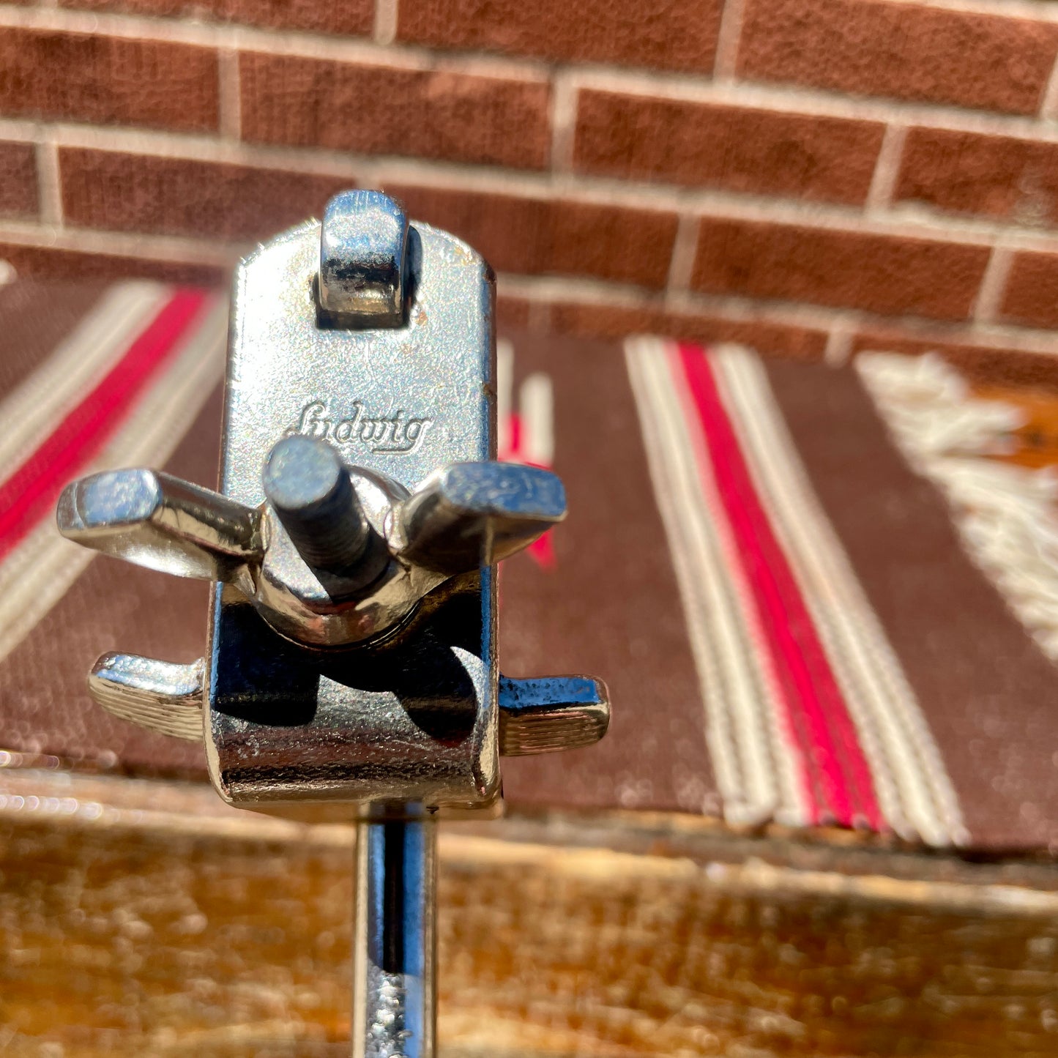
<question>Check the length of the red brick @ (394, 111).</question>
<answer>around 19.5 centimeters</answer>
